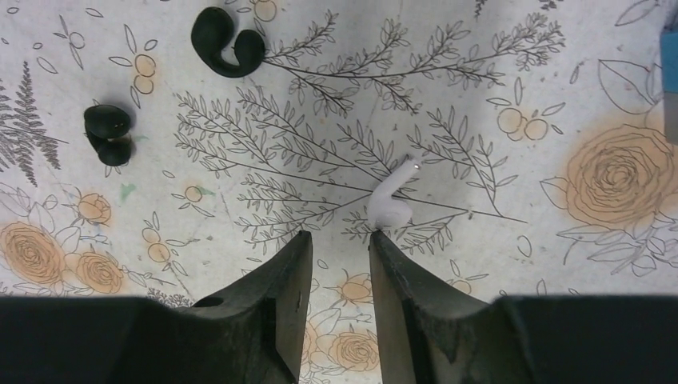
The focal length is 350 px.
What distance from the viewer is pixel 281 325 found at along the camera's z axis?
0.079 m

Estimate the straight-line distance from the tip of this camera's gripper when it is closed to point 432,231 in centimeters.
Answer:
4.0

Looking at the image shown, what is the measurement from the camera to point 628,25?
115 mm

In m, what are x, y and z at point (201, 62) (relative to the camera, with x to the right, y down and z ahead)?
(-0.058, -0.055, 0.141)

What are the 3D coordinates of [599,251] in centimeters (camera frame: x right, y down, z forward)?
(10.7, 2.3, 14.3)

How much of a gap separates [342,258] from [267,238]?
0.037m

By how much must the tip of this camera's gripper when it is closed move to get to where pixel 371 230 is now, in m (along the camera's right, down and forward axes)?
(0.014, -0.003, 0.006)

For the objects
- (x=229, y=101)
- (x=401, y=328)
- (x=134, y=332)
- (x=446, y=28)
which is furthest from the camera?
(x=229, y=101)

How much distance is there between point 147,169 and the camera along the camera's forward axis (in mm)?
162

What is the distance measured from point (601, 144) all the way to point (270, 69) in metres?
0.130

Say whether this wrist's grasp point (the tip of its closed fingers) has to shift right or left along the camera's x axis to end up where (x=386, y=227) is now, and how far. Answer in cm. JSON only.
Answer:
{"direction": "right", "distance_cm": 2.0}

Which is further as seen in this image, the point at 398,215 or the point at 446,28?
the point at 398,215

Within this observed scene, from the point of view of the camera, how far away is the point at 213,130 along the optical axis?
15.1cm

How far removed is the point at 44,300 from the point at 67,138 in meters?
0.169

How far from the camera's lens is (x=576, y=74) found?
122mm

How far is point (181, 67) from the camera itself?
0.470 ft

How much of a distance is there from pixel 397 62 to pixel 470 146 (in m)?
0.043

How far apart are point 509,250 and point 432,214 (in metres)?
0.037

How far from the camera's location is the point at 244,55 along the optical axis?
0.421 ft

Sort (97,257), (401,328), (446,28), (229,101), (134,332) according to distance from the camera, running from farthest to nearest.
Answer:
(97,257) > (229,101) > (446,28) > (401,328) > (134,332)

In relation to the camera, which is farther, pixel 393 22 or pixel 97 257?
pixel 97 257

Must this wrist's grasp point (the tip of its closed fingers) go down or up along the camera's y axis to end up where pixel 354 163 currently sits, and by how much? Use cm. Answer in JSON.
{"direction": "up", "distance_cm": 3.2}

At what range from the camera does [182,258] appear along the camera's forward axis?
17.7cm

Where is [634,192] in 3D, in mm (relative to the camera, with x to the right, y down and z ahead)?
(114, -1, 133)

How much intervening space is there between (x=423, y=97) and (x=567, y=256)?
9.2 centimetres

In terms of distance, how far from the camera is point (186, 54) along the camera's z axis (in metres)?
0.141

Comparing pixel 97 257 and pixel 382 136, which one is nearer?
pixel 382 136
